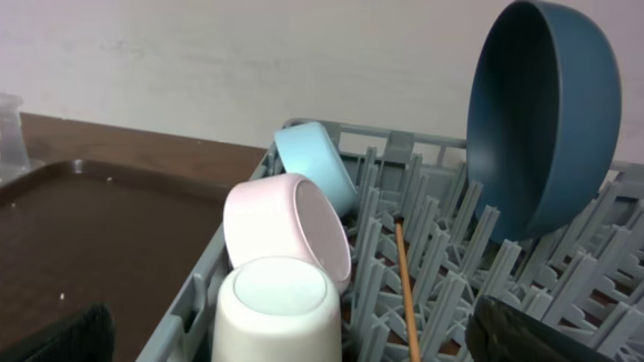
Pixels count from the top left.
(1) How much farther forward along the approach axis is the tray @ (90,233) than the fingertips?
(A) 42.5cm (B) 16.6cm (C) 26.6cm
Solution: C
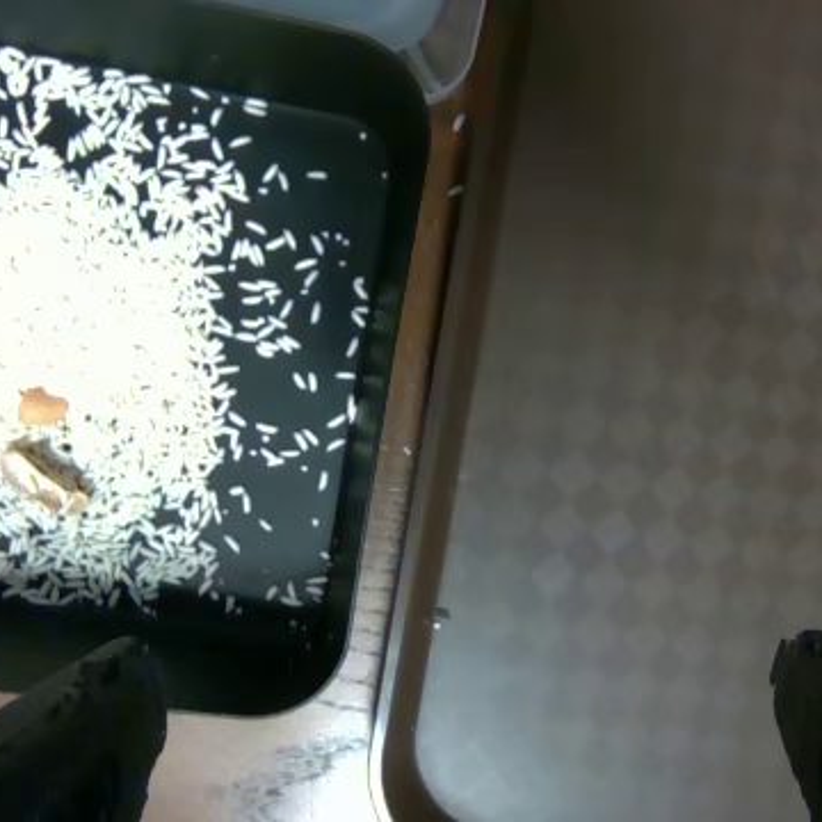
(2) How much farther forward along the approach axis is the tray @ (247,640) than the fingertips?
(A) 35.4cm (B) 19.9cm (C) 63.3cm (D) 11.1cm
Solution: D
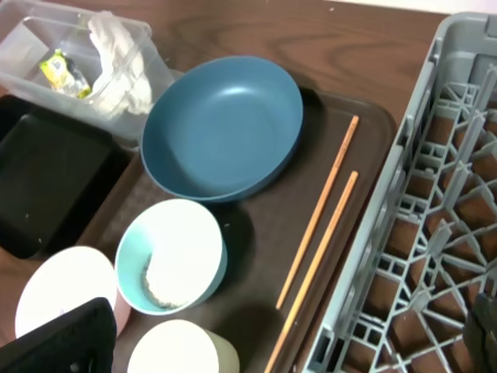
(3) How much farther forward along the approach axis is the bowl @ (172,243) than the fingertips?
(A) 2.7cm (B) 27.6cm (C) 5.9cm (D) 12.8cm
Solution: B
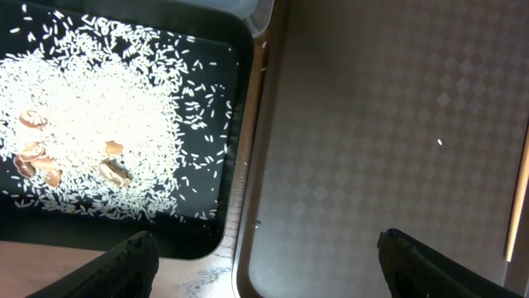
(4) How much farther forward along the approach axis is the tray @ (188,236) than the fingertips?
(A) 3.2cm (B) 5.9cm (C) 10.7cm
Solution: C
